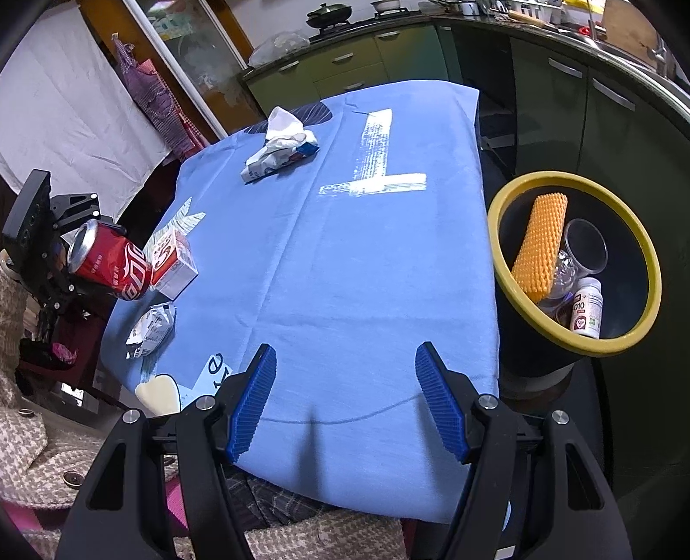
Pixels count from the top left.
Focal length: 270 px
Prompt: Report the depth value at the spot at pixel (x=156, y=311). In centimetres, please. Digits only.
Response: 23.7

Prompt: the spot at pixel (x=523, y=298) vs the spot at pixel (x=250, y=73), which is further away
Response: spot at pixel (x=250, y=73)

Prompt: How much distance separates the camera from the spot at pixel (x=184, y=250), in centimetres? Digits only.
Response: 31.9

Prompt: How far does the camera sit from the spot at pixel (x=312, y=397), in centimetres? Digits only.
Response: 17.1

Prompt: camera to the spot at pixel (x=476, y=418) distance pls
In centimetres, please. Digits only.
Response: 6.9

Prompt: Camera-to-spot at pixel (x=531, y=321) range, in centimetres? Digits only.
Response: 18.5

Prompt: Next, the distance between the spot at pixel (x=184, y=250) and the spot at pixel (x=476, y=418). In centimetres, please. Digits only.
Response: 37.0

